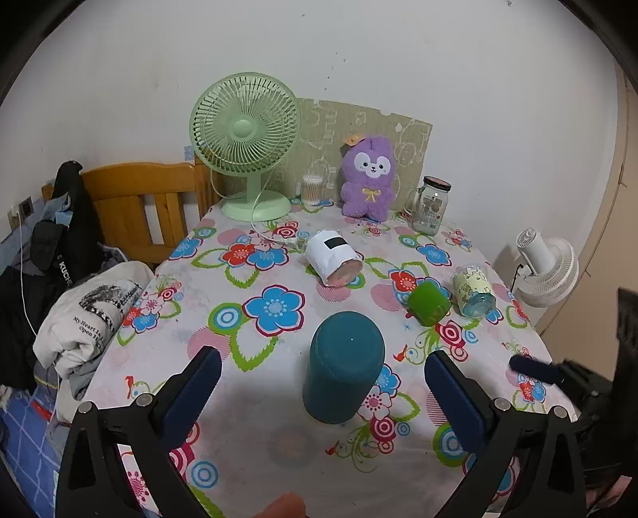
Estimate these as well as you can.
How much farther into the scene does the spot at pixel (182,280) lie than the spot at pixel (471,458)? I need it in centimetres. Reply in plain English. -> Estimated 17.7 centimeters.
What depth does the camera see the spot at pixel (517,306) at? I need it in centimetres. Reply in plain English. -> Its depth is about 39.3 centimeters.
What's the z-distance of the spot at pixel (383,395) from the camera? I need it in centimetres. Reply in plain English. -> Approximately 24.1 centimeters.
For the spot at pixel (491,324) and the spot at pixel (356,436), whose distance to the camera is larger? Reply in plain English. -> It's the spot at pixel (491,324).
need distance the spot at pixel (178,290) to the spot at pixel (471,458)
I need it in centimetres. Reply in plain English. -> About 45.0 centimeters apart.
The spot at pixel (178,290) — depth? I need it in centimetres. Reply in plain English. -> Estimated at 33.0 centimeters.
